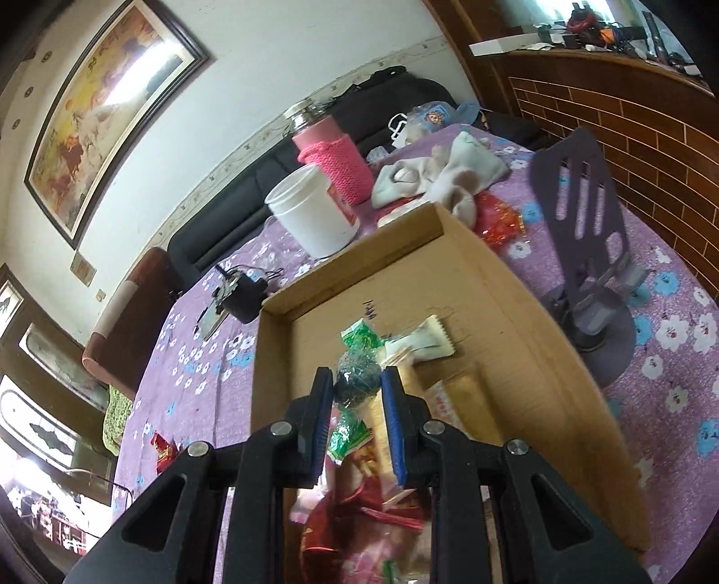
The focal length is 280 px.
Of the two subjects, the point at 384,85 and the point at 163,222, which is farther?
the point at 163,222

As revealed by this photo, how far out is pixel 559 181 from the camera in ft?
0.266

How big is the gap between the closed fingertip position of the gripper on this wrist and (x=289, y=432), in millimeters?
57

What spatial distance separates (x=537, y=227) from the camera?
19.5cm

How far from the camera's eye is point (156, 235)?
60.89 inches

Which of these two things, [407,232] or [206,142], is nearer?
[407,232]

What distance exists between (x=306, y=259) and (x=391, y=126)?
108.0 cm

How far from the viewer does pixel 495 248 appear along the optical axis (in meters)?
0.211

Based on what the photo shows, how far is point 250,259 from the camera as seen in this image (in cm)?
50.4

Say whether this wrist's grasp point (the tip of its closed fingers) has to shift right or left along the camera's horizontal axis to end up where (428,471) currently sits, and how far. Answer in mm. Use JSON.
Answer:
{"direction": "right", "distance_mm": 19}

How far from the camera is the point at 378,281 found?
261mm

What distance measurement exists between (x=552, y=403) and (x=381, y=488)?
107 mm

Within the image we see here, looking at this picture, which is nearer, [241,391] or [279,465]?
[279,465]

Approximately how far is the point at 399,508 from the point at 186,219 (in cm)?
193.7

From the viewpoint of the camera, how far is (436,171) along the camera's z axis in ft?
0.883

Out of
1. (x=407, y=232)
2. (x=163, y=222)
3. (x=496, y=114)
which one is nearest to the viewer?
(x=407, y=232)

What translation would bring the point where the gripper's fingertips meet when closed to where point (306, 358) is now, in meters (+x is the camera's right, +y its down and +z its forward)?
(-0.049, 0.016, 0.123)

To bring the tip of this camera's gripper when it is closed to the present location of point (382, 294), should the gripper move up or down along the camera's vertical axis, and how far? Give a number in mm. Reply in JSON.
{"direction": "up", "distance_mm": 44}

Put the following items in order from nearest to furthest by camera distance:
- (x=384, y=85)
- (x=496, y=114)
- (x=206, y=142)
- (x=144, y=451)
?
(x=144, y=451) → (x=496, y=114) → (x=384, y=85) → (x=206, y=142)

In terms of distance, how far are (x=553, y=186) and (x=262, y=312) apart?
26.9 centimetres

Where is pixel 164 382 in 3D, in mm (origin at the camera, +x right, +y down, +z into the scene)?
(-376, 156, 426)

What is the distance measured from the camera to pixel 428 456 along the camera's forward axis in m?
0.071

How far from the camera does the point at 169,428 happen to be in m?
0.317

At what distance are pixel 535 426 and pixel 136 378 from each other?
1641mm

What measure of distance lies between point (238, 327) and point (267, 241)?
0.673ft

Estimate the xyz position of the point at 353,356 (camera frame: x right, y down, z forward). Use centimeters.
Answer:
(-0.1, 2.5, 12.3)

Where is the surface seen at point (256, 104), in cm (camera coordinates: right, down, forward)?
(-55.4, -109.1, 116.3)
